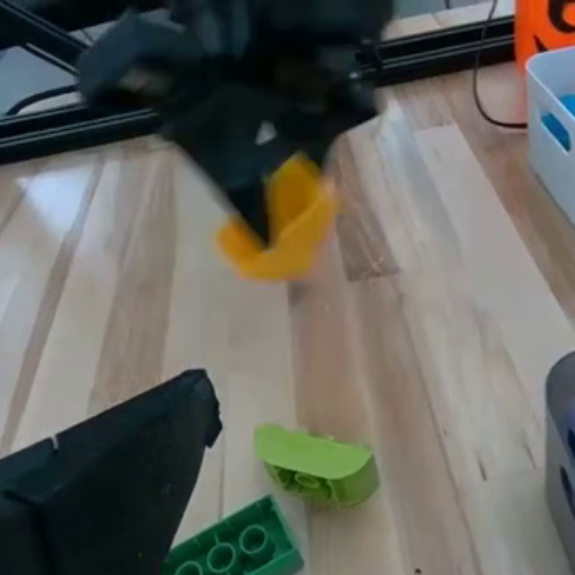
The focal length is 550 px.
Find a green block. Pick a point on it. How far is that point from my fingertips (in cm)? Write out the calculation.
Where the fingertips would meet: at (414, 397), depth ≈ 10.9 cm
Green block: at (321, 468), depth ≈ 26.2 cm
Forward = object depth − fingertip depth = 26.2 − 10.9 = 15.3 cm
Right of the fingertips ≈ -3.0 cm
Down from the fingertips ≈ 6.0 cm
Distance = √(forward² + right² + down²) = √(15.3² + (-3.0)² + 6.0²) = 16.7 cm
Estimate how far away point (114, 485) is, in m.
0.073
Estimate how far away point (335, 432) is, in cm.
30.9
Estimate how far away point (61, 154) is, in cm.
57.8
